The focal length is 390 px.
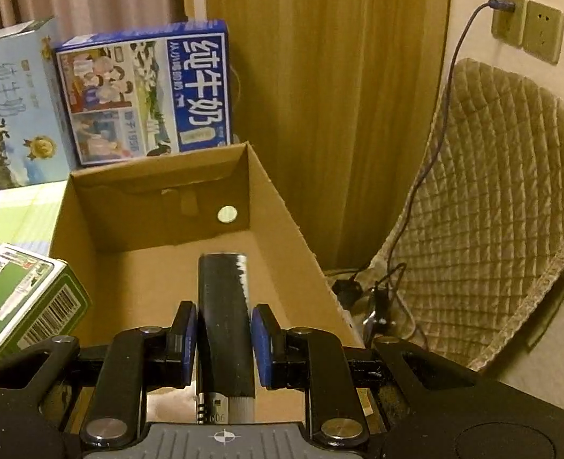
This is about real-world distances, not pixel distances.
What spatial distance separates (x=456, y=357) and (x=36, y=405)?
2.538 ft

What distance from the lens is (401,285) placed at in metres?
0.861

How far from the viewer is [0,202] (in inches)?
22.21

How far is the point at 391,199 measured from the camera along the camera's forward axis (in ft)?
3.233

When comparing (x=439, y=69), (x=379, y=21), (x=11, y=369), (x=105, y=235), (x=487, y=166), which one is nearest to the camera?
(x=11, y=369)

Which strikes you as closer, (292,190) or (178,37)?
(178,37)

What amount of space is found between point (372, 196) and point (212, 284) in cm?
85.0

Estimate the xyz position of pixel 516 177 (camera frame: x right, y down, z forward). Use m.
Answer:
(0.377, -0.078, 0.559)

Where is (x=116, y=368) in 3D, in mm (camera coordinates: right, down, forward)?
(-33, 29, 74)

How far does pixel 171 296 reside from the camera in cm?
44.2

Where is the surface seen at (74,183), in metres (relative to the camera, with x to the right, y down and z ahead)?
(-0.231, -0.051, 0.407)

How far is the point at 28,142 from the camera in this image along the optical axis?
0.555 m

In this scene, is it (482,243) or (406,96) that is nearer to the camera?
(482,243)

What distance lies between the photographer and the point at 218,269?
0.159m

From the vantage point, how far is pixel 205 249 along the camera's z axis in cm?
50.3

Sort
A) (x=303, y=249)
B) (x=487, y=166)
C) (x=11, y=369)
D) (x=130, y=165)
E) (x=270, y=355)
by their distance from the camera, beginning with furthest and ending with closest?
(x=487, y=166), (x=130, y=165), (x=303, y=249), (x=270, y=355), (x=11, y=369)

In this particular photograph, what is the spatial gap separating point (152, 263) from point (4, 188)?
367mm

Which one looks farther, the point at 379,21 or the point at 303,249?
the point at 379,21

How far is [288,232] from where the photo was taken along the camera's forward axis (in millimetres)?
365

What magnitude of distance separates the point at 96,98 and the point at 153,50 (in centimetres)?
12.7

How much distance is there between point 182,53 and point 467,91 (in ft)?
1.632

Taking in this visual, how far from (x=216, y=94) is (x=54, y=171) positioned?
0.306 m

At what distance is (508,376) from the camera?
0.679 m
